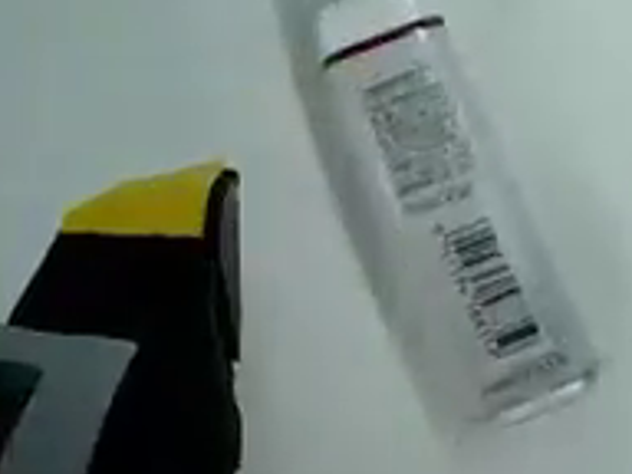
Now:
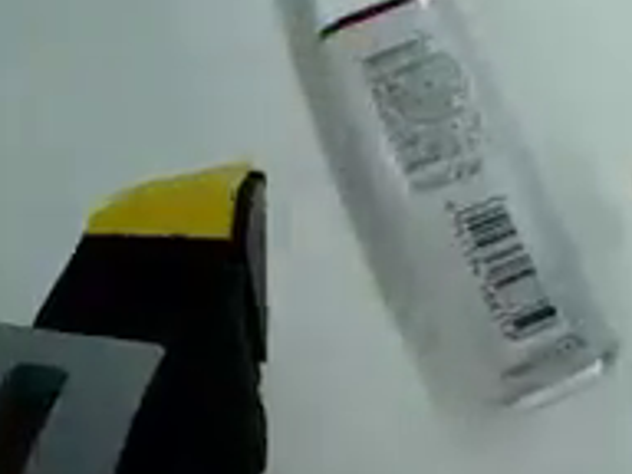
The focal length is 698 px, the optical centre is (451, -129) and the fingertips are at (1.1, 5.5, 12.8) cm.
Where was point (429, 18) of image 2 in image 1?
[427, 49]
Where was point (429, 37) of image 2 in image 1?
[427, 68]
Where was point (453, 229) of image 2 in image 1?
[441, 251]
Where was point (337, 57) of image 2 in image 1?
[339, 86]
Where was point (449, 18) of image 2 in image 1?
[444, 50]
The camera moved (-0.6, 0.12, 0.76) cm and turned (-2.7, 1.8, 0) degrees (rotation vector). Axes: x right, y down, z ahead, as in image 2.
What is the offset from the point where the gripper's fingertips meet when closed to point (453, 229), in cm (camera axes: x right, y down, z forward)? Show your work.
Match in image 1: (441, 251)
Lens distortion: large, but it has little effect on this depth
Corrected for the turn = (441, 251) rotated by (2.7, -1.8, 0) degrees = (420, 210)
Shift in x = 420 − 453 = -33 px
Pixels from centre = 420 − 451 = -31 px
Depth = (focal length × move right − pixels from centre × move ahead) ÷ shift = (698 × (-0.6) − (-31) × 0.76) ÷ (-33) = (-418.8 − (-23.56)) ÷ (-33) = -395.24 ÷ (-33) = 12.0 cm
Right of the camera ≈ 0.0 cm
Down from the camera ≈ 6.8 cm
Offset = (right, down, depth) − fingertips = (0.0, 6.8, 12.0) − (1.1, 5.5, 12.8) = (-1.1, 1.3, -0.8) cm
If I closed now, would that point be between the fingertips? maybe
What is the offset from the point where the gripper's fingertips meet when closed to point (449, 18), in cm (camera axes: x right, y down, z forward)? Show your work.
Match in image 1: (444, 50)
Lens distortion: small
Corrected for the turn = (444, 50) rotated by (2.7, -1.8, 0) degrees = (422, 15)
Shift in x = 422 − 449 = -27 px
Pixels from centre = 422 − 451 = -29 px
Depth = (focal length × move right − pixels from centre × move ahead) ÷ shift = (698 × (-0.6) − (-29) × 0.76) ÷ (-27) = (-418.8 − (-22.04)) ÷ (-27) = -396.76 ÷ (-27) = 14.7 cm
Right of the camera = (x − centre x) × depth ÷ focal length = (449 − 451) × 14.7 ÷ 698 = 0.0 cm
Down from the camera = (y − centre y) × depth ÷ focal length = (18 − (-129)) × 14.7 ÷ 698 = 3.1 cm
Offset = (right, down, depth) − fingertips = (0.0, 3.1, 14.7) − (1.1, 5.5, 12.8) = (-1.1, -2.4, 1.9) cm
If I closed now, would that point be between the fingertips? no
